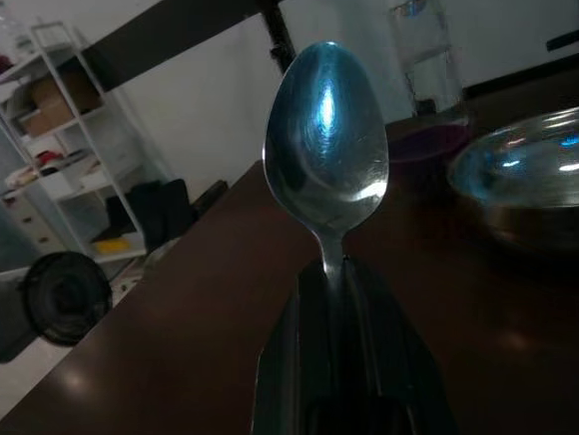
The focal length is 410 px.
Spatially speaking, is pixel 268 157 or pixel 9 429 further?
pixel 9 429

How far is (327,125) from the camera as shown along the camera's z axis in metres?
0.125

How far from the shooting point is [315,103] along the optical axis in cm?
12.7

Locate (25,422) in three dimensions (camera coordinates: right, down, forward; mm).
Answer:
(-272, 211, 417)

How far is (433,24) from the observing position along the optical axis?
510mm

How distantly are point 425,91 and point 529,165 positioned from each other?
0.723ft

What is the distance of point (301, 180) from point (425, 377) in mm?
68

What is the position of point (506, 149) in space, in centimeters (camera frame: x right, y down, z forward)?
(19.0, -5.9, 35.6)

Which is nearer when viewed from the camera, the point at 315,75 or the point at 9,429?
the point at 315,75

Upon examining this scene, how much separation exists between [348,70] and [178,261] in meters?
0.548

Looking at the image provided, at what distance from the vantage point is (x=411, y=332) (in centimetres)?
8.0

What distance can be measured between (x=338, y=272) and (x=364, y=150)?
1.70 inches

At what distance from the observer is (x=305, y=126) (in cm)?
12.6

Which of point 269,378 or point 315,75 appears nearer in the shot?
point 269,378

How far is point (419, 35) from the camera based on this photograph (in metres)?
0.492

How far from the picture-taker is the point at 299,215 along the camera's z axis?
4.75 inches

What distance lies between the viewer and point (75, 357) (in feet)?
1.622

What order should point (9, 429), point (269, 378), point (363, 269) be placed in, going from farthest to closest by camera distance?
point (9, 429), point (363, 269), point (269, 378)

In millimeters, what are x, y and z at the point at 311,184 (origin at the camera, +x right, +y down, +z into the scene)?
(7, -10, 123)

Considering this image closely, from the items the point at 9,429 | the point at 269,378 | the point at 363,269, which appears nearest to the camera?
the point at 269,378

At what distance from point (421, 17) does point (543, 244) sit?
1.115ft

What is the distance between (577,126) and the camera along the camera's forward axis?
12.92 inches
